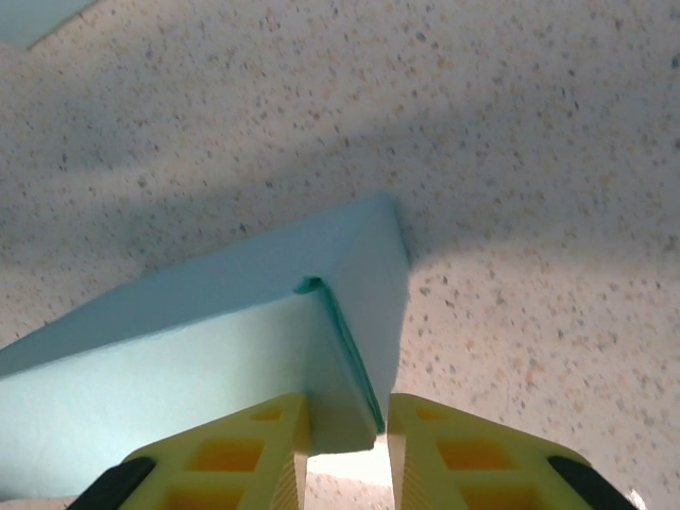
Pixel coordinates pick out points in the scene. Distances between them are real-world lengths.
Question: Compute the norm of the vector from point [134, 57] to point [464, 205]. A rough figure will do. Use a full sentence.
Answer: The distance from point [134, 57] to point [464, 205] is 20 cm.

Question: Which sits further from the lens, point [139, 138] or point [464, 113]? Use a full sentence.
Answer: Of point [464, 113] and point [139, 138], the camera is farther from point [139, 138].

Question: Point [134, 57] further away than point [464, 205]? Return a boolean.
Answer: True

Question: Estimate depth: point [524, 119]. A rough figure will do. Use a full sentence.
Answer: Along the camera's viewing axis, point [524, 119] is 17 cm out.

